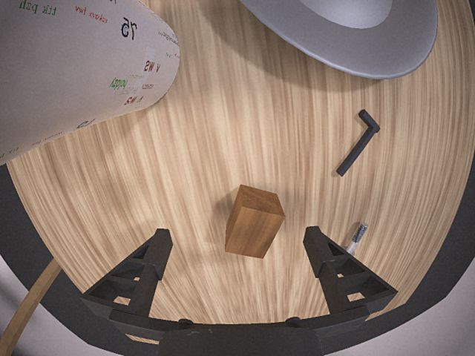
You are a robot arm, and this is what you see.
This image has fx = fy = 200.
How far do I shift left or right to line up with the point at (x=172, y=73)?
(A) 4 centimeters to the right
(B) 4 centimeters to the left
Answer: B
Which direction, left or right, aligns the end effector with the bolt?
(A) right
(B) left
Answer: A
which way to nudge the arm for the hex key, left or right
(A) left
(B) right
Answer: B
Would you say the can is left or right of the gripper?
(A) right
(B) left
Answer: B
